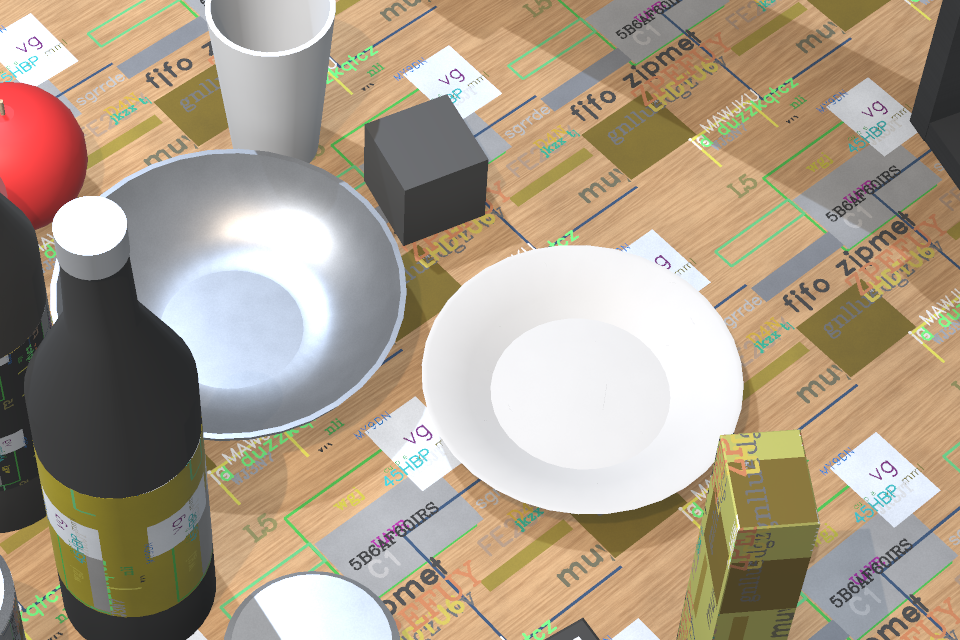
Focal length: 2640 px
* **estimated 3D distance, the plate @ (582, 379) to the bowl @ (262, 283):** 0.2 m.
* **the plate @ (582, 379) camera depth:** 1.4 m.
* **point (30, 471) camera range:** 1.3 m.
